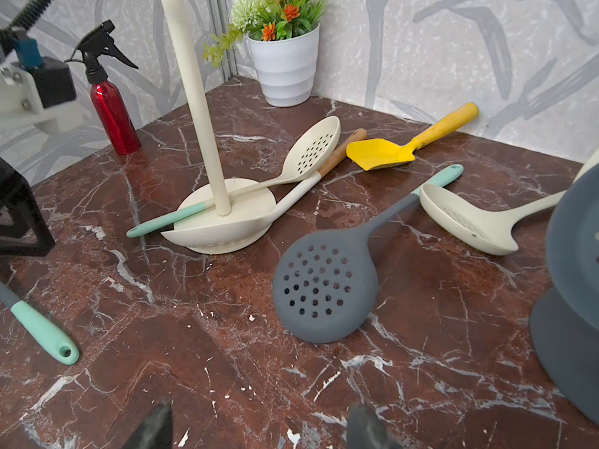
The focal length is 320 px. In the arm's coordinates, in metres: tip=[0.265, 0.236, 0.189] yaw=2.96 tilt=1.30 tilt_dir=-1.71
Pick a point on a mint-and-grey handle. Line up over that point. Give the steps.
Mint-and-grey handle: at (41, 328)
Spot straight below the gripper: below the image
Error right in the image ≈ -0.253 m
Error up in the image ≈ 0.151 m
Image right, in the arm's axes = (cos(yaw), sin(yaw)) = (cos(2.96), sin(2.96)) = (-0.984, 0.181)
Image up, in the arm's axes = (-sin(yaw), cos(yaw)) = (-0.181, -0.984)
Move = error right * image right + error up * image up = -0.253 * (-0.984, 0.181) + 0.151 * (-0.181, -0.984) = (0.222, -0.194) m
Goal = tip + move = (0.265, 0.236) + (0.222, -0.194) = (0.487, 0.042) m
Length of the move = sqrt(0.222^2 + (-0.194)^2) = 0.295 m
Lined up to begin with (within 0.02 m)? 0.295 >= 0.02, so no
